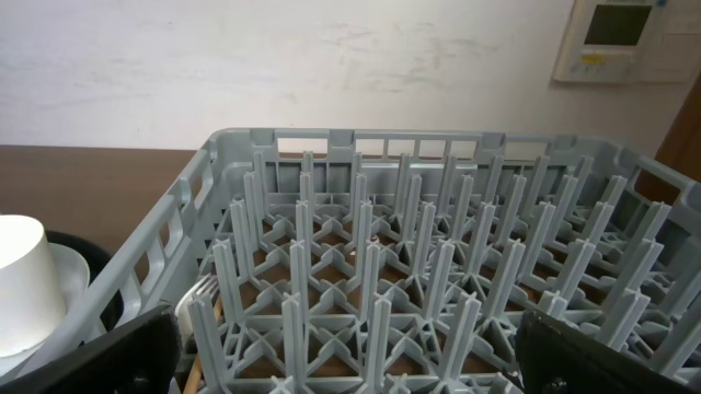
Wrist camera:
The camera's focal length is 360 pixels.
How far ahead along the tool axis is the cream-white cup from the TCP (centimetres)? 12.2
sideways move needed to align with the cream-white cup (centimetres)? left by 22.4
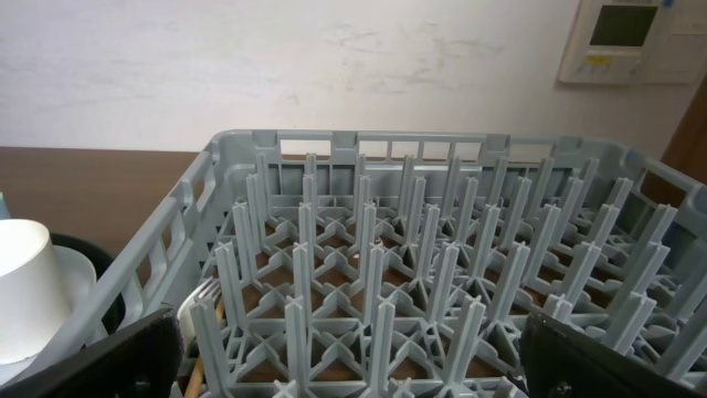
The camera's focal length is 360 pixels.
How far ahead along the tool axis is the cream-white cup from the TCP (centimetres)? 12.3
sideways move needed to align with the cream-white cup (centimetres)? left by 22.4
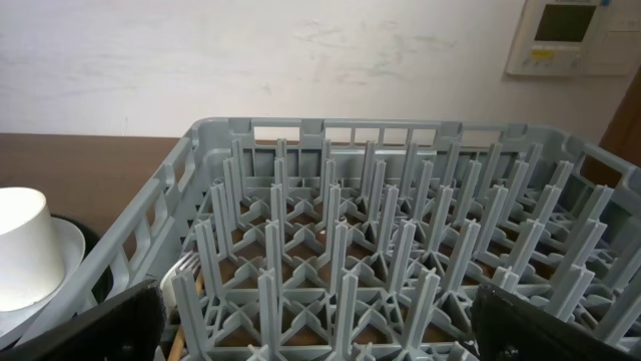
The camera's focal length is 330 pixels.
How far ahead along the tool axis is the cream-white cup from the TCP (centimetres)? 12.6
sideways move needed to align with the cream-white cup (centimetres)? left by 22.1
